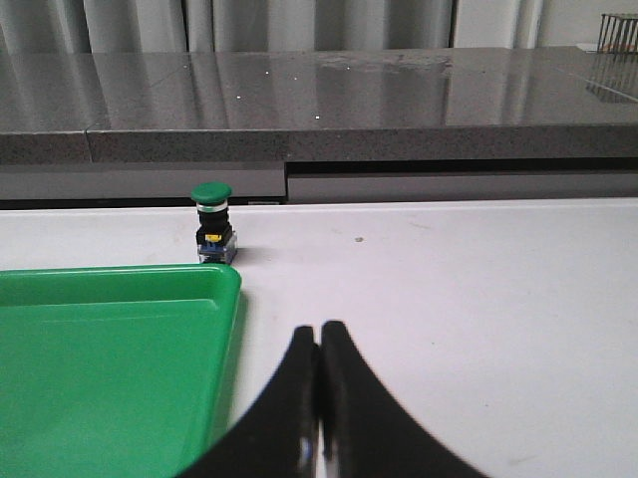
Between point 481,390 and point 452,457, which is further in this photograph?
point 481,390

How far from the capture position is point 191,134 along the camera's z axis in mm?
563

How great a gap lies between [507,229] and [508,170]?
0.316 feet

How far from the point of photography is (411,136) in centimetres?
56.4

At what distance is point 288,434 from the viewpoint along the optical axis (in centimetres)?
7.0

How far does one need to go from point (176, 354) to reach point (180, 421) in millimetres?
66

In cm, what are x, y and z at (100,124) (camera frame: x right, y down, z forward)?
(-25.6, -12.2, 58.7)

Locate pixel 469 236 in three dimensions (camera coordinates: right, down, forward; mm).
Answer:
(166, 10, 533)

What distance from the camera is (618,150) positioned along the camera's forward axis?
571 mm

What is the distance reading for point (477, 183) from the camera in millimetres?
608

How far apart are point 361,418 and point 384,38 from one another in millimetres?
1162

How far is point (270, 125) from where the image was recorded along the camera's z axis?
578 millimetres

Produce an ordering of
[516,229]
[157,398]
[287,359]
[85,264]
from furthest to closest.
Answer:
[516,229] > [85,264] > [157,398] > [287,359]

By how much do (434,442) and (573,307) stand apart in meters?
0.406

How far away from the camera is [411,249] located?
50.9 cm

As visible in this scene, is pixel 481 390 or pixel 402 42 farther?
pixel 402 42

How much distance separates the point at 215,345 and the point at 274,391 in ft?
0.886

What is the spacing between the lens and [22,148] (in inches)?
22.38

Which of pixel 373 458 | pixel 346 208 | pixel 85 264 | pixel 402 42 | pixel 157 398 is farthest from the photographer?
pixel 402 42

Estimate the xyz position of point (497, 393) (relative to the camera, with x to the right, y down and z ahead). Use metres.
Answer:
(0.123, 0.113, 0.335)

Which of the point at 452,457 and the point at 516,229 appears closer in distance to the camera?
the point at 452,457

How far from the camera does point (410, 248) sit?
51.2cm

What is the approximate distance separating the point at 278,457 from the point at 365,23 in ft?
3.920
